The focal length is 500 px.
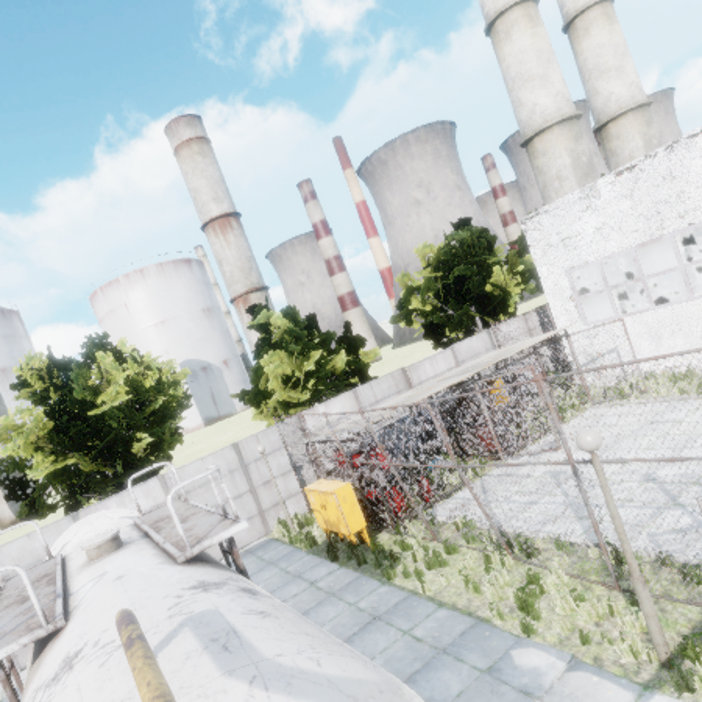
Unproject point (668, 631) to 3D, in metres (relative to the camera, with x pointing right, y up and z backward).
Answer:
(4.67, -4.19, -7.58)

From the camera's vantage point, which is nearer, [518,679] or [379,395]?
[518,679]

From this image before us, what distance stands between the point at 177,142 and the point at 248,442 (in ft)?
205

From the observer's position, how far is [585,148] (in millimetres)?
27547

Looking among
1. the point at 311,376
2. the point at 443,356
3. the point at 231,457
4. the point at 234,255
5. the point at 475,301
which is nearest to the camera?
the point at 231,457

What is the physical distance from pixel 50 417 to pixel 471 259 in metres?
22.3

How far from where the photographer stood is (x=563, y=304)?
2277cm

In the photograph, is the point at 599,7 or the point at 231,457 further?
the point at 599,7

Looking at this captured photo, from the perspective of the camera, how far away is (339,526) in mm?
13650

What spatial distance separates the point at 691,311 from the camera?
19102 mm

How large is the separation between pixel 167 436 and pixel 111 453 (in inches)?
110

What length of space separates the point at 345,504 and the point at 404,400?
16.8 ft

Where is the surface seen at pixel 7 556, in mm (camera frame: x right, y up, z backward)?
(-10495, -6259, -13769)

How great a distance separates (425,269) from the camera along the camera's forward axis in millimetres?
31012

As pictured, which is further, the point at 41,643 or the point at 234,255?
the point at 234,255

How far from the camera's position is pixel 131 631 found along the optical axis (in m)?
2.71

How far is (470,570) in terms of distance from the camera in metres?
11.0

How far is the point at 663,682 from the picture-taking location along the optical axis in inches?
264

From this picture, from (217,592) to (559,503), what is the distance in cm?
1072

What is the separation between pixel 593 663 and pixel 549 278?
18025 millimetres

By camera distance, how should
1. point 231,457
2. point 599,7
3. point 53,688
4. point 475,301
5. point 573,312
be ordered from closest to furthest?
point 53,688, point 231,457, point 573,312, point 475,301, point 599,7

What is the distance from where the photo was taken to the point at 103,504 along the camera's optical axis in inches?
608

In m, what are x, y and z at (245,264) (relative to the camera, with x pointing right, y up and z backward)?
(-14.73, 11.62, -68.65)
